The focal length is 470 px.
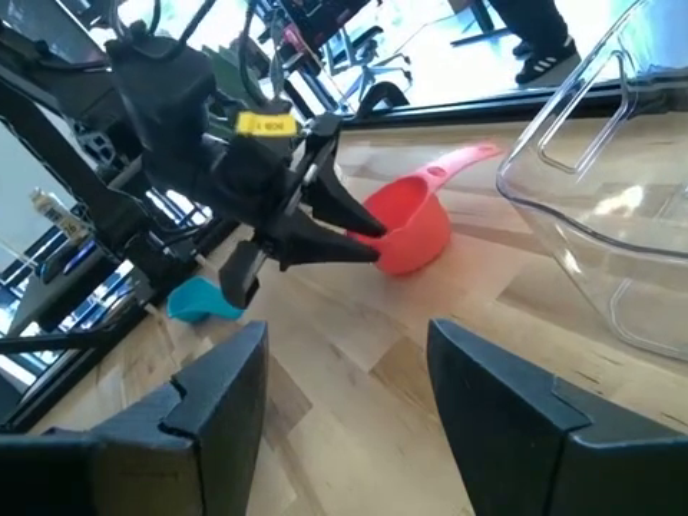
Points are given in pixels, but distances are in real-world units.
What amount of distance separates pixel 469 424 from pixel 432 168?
1.036ft

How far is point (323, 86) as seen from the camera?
3.355 meters

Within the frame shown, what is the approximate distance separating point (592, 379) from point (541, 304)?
60 millimetres

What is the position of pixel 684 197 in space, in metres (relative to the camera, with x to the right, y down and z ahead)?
(0.198, -0.036, 0.285)

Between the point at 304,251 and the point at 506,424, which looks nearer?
the point at 506,424

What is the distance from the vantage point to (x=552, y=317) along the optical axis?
279 mm

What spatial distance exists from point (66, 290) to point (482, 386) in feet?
3.651

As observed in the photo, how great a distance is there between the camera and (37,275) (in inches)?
50.23

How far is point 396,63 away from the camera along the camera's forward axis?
11.832ft

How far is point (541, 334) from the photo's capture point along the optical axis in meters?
0.276

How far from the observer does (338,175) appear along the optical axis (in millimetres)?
628

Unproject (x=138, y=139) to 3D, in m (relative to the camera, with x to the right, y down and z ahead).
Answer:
(-0.171, -0.098, 0.374)

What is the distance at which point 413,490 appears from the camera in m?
0.251

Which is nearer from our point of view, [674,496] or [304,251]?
[674,496]

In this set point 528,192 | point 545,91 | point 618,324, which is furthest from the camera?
point 545,91

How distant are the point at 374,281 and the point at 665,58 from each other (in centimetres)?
24.6

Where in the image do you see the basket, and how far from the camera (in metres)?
(644, 187), 0.309 metres

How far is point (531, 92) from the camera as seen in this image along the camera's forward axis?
0.457m
